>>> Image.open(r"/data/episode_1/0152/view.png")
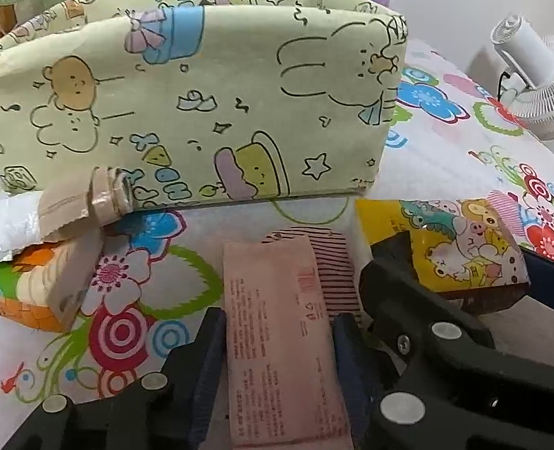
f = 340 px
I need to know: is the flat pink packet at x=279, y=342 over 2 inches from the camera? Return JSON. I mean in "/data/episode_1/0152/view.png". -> {"value": true}
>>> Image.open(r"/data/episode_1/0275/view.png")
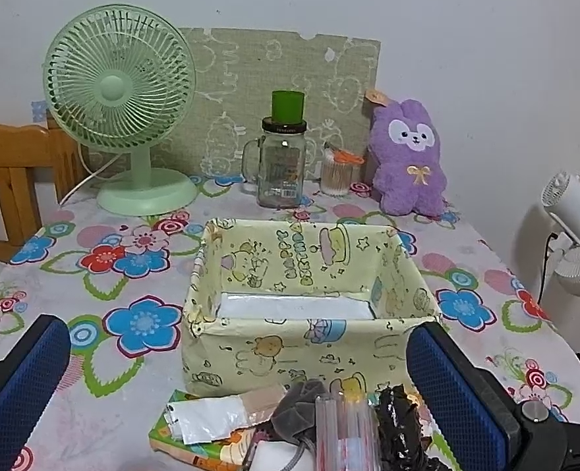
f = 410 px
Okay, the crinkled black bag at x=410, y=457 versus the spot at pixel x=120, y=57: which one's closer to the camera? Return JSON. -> {"value": "crinkled black bag at x=410, y=457"}
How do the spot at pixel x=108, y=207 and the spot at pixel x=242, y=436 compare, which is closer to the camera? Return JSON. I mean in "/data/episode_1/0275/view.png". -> {"value": "spot at pixel x=242, y=436"}
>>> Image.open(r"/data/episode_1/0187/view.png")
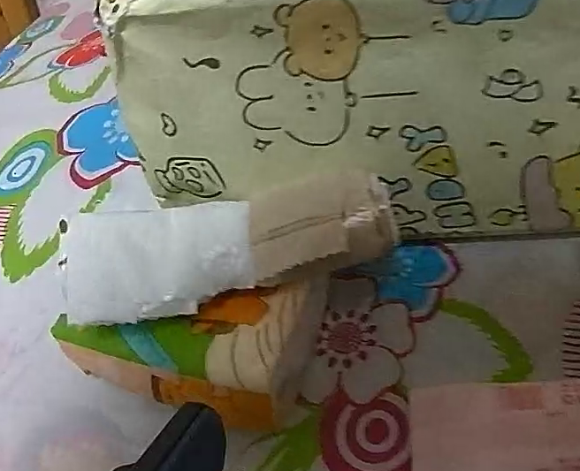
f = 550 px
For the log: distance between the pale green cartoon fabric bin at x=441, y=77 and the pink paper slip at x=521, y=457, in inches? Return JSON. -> {"value_in": 3.9}
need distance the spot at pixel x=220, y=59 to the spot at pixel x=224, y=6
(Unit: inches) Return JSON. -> {"value_in": 0.6}
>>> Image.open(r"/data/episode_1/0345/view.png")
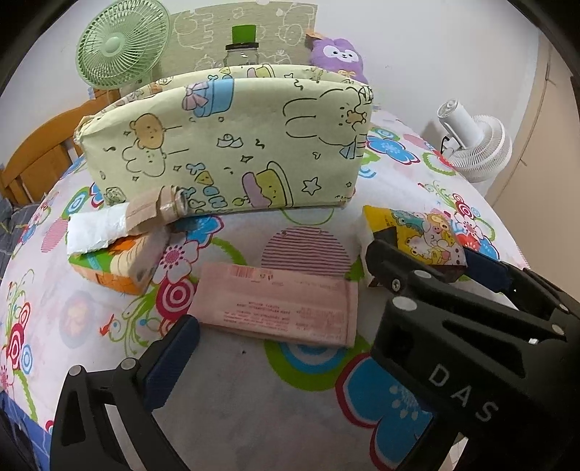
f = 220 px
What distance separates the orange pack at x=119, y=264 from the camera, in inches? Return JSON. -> {"value_in": 4.0}
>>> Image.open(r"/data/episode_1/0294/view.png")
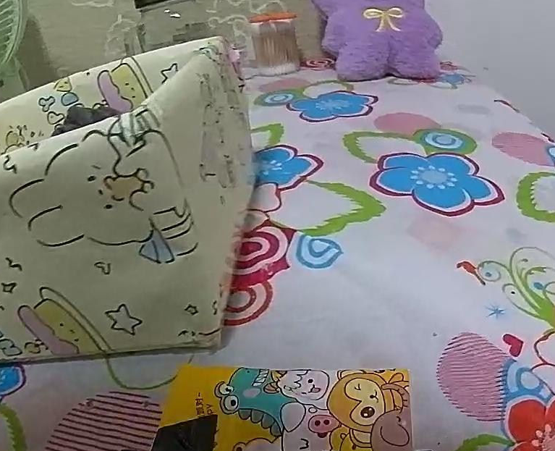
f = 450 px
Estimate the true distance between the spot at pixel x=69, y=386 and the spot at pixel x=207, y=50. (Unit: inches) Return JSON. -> {"value_in": 6.6}
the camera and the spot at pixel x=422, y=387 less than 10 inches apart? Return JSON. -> {"value": true}
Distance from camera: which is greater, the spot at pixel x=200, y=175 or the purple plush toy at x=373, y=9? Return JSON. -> {"value": "purple plush toy at x=373, y=9"}
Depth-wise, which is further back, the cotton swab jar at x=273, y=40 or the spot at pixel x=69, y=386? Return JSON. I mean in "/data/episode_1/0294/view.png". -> {"value": "cotton swab jar at x=273, y=40"}
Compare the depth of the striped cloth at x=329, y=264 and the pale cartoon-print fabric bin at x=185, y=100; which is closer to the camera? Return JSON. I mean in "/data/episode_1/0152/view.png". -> {"value": "pale cartoon-print fabric bin"}
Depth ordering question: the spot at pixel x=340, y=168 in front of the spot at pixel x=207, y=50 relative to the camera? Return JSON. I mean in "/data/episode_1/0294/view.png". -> {"value": false}
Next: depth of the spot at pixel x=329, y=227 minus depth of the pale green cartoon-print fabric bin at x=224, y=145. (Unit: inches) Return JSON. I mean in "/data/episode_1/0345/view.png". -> {"value_in": 1.8}
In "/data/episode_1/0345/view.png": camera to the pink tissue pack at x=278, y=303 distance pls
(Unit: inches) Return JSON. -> {"value_in": 4.5}
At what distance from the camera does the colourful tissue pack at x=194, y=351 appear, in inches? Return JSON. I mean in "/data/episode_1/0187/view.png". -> {"value_in": 5.3}
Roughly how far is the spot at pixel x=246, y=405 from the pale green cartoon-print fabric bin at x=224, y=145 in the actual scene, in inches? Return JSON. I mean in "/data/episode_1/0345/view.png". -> {"value_in": 5.6}
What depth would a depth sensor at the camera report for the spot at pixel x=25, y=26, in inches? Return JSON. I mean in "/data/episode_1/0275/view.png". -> {"value_in": 23.5}
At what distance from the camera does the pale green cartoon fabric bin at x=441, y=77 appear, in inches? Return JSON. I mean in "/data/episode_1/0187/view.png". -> {"value_in": 5.1}
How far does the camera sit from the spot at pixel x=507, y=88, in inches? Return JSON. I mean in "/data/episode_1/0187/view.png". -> {"value_in": 5.1}
